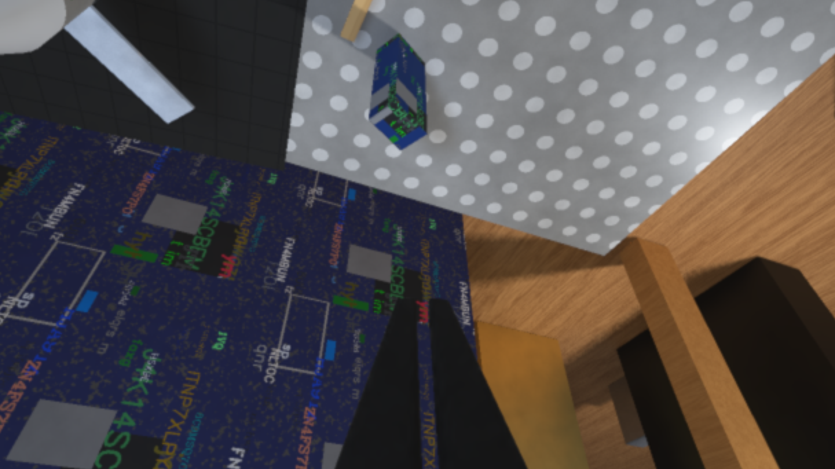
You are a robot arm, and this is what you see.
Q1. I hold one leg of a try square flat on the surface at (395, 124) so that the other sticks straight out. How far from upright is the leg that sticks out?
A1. 0 degrees

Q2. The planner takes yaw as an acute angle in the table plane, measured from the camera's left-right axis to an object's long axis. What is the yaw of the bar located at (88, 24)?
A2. 63 degrees

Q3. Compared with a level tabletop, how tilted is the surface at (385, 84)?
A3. 90 degrees

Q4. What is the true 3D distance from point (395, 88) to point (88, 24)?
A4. 264 millimetres

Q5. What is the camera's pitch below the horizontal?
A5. 41 degrees

